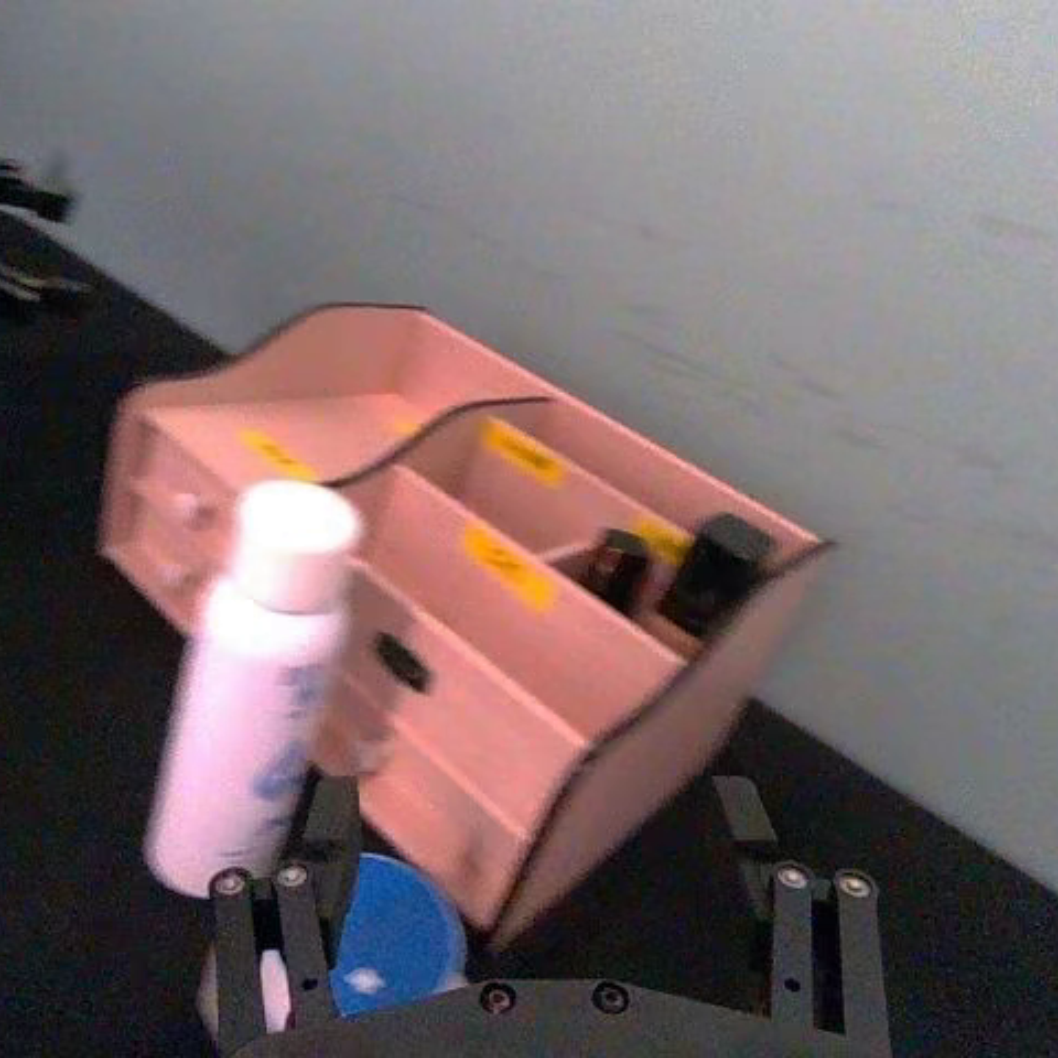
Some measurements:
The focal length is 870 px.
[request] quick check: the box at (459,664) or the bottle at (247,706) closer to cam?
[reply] bottle
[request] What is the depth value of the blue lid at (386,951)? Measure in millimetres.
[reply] 241
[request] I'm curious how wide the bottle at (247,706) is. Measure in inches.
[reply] 2
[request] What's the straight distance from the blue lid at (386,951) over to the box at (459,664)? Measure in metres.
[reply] 0.10
